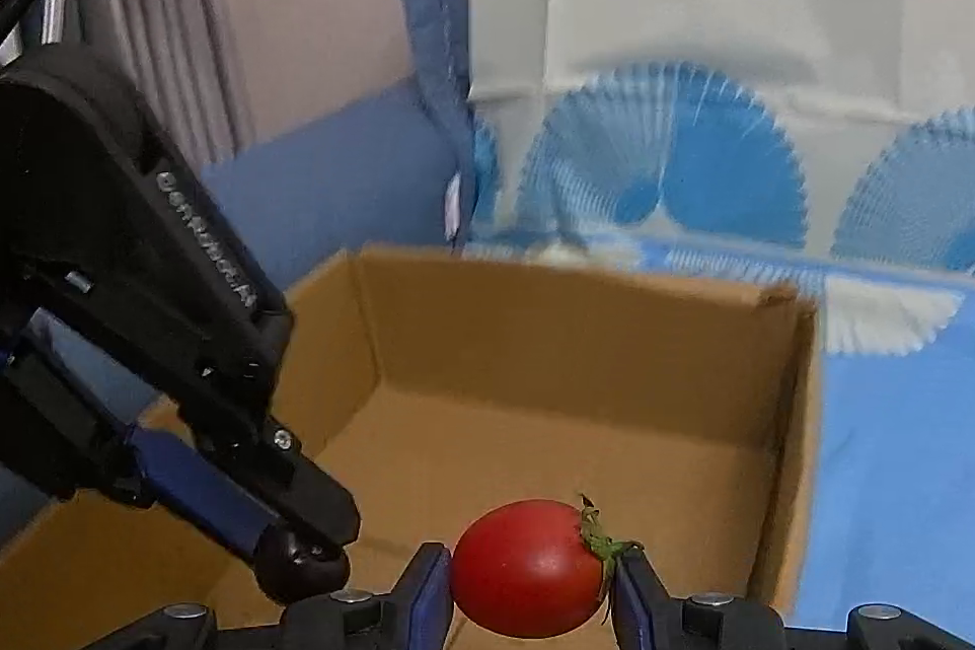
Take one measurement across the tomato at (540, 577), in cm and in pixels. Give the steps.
Actual size ≈ 2.5 cm
Opposite edges: (540, 499), (540, 637)
Apparent size = 637 − 499 = 138 px
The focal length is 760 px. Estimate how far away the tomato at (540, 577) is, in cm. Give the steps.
Depth = focal length × actual size ÷ apparent size = 760 × 2.5 ÷ 138 = 13.8 cm
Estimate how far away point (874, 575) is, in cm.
37.3
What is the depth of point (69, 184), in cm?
11.7
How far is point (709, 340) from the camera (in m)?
0.400
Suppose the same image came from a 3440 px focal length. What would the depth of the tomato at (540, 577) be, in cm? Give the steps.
Depth = focal length × actual size ÷ apparent size = 3440 × 2.5 ÷ 138 = 62.3 cm
